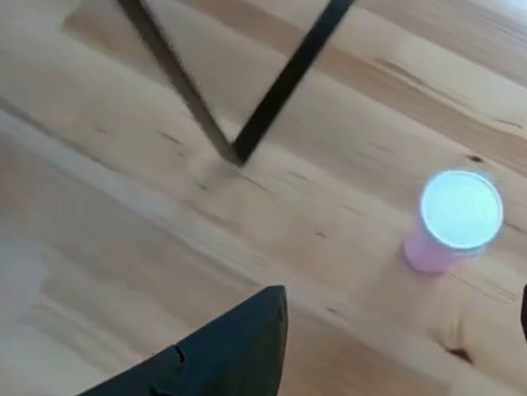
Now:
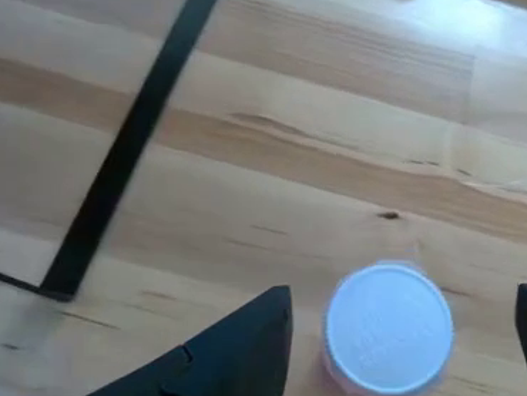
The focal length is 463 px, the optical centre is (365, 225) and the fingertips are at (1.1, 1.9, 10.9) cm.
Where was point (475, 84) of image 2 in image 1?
out of view
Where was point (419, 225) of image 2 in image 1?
[495, 170]
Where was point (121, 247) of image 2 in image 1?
[281, 138]
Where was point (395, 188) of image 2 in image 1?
[483, 139]
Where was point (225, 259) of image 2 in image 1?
[349, 163]
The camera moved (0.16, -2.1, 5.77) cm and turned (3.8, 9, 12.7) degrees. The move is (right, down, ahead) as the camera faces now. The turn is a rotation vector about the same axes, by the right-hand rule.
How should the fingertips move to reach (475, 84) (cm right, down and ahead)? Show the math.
Same point in image 1: out of view, so can't triangulate
Estimated depth: about 20.4 cm
Right of the camera = (x - centre x) * depth / focal length = (475 - 365) * 20.4 / 463 = 4.8 cm
Down from the camera = (y - centre y) * depth / focal length = (84 - 225) * 20.4 / 463 = -6.2 cm
From the fingertips = (right, down, depth) - fingertips = (4.8, -6.2, 20.4) - (1.1, 1.9, 10.9) = (3.7, -8.1, 9.5) cm
If I closed now, would that point be between the fingertips? no
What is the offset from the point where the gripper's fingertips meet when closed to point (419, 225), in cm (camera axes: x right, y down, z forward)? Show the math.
Same point in image 1: (495, 170)
Lens distortion: small
Corrected for the turn = (495, 170) rotated by (-3.8, -9, -12.7) degrees = (408, 184)
Disparity in y = 184 - 225 = -41 px
Pixels from centre = 184 - 225 = -41 px
Depth = (focal length * move down - pixels from centre * move ahead) / disparity = (463 * (-2.1) - (-41) * 5.77) / (-41) = (-972.3 - (-236.57)) / (-41) = -735.73 / (-41) = 17.9 cm
Right of the camera = (x - centre x) * depth / focal length = (419 - 365) * 17.9 / 463 = 2.1 cm
Down from the camera = (y - centre y) * depth / focal length = (225 - 225) * 17.9 / 463 = 0.0 cm
From the fingertips = (right, down, depth) - fingertips = (2.1, 0.0, 17.9) - (1.1, 1.9, 10.9) = (1.0, -1.9, 7.0) cm
If I closed now, would that point be between the fingertips? no
